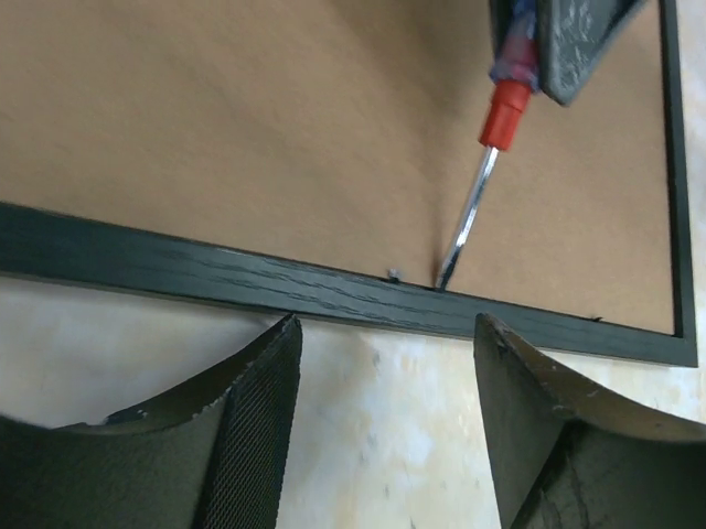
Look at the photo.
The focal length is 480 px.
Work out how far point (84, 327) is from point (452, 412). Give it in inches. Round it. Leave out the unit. 5
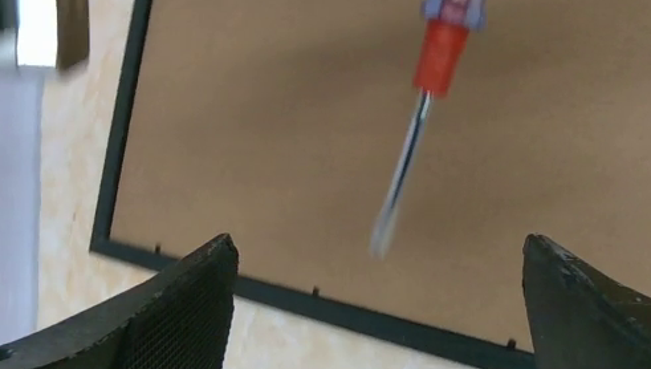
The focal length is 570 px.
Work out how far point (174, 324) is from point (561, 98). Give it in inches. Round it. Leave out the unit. 10
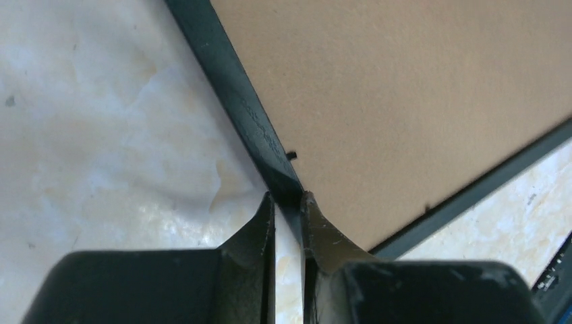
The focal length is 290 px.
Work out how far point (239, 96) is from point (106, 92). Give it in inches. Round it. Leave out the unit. 2
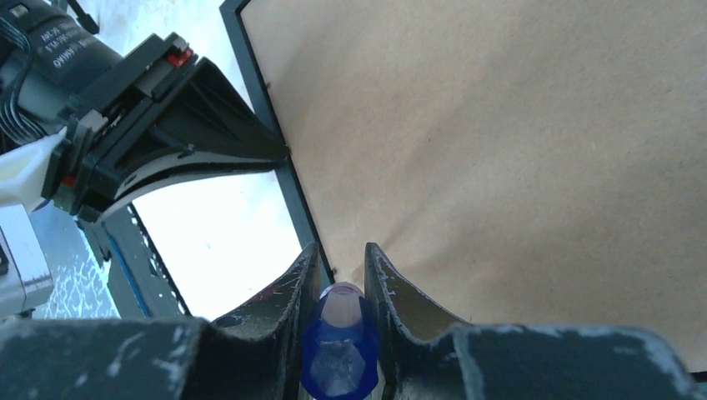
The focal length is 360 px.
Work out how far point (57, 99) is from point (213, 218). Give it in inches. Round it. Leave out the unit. 7
